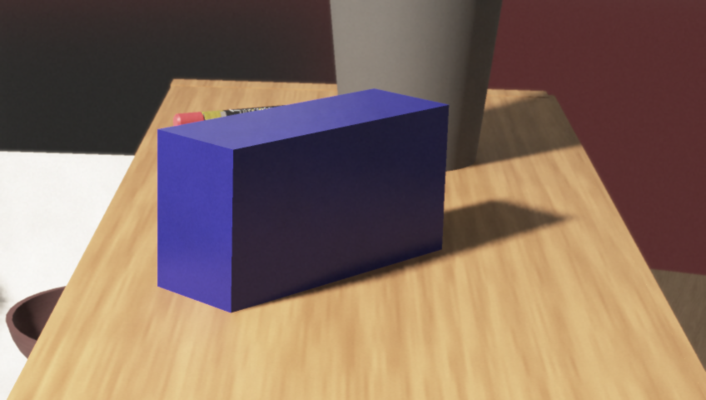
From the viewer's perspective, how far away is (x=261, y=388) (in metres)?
0.47

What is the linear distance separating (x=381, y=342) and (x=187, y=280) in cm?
7.1

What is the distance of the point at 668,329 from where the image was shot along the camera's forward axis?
20.60 inches

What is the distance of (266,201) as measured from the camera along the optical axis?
0.53m

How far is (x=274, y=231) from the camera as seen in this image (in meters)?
0.53

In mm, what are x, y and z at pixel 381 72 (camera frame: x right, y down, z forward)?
(12, -52, 687)

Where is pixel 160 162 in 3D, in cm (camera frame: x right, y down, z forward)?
(-6.1, -1.2, 53.5)

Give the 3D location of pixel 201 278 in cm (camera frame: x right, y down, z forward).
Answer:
(-4.7, 2.5, 53.1)

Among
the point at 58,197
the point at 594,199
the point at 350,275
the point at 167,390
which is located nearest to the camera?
the point at 167,390

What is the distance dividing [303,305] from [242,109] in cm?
25.4

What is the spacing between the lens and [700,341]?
446.1cm

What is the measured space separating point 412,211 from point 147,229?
99mm

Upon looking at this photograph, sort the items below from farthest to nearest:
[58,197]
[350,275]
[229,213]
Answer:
1. [58,197]
2. [350,275]
3. [229,213]

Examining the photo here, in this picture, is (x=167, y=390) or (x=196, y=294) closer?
(x=167, y=390)

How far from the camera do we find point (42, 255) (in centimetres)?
86.0

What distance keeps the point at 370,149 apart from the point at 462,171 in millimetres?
154

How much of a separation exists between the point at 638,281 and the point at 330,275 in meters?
0.10

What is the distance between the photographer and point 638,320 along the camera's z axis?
531 mm

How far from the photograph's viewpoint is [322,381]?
472 millimetres

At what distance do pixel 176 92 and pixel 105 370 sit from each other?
380mm

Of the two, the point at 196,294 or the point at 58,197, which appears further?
the point at 58,197

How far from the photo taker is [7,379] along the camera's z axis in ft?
2.51
